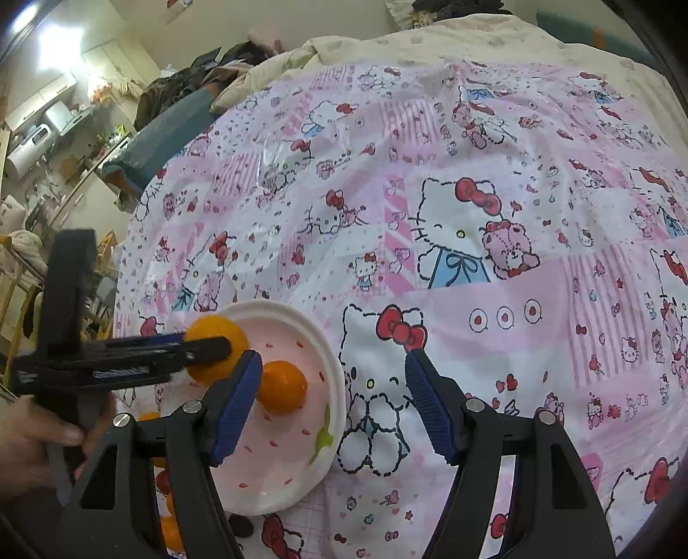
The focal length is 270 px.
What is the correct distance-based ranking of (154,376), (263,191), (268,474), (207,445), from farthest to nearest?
1. (263,191)
2. (268,474)
3. (154,376)
4. (207,445)

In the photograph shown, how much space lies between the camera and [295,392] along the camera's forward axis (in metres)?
0.189

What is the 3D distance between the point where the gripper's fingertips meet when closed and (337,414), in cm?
6.8

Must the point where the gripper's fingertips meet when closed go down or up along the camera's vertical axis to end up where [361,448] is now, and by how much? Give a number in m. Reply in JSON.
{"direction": "down", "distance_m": 0.077}

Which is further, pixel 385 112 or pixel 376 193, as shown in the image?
pixel 385 112

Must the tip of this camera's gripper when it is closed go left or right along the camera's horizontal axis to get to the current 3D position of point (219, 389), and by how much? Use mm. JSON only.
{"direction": "left", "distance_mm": 42}

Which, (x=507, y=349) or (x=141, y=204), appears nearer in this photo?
(x=507, y=349)

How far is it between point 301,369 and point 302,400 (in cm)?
3.1

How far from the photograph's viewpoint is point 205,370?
0.183 metres

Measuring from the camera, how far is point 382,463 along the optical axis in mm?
147

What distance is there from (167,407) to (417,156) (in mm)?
408

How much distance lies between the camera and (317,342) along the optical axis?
8.31 inches

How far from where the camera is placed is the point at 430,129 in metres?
0.301

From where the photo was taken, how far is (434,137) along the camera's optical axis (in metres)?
0.292

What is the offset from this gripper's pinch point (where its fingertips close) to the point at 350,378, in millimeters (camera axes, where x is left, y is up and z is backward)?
(-12, -34, -66)

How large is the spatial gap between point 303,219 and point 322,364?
6.29 inches

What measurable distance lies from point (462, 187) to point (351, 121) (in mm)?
212

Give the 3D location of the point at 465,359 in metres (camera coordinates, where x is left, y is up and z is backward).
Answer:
(-0.091, -0.050, -0.162)

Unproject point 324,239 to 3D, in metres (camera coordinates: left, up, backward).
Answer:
(0.010, 0.050, -0.279)

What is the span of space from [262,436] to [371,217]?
238 millimetres

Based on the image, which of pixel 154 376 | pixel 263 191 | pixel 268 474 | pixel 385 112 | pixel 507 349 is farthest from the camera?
pixel 263 191

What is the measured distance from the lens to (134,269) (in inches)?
15.54

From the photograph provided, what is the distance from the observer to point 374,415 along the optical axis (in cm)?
17.1

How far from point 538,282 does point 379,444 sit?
0.548 ft

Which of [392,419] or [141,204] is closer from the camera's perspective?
[392,419]

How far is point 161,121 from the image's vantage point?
0.438 metres

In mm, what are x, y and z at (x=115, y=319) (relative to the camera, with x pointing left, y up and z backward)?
(406, -61, -368)
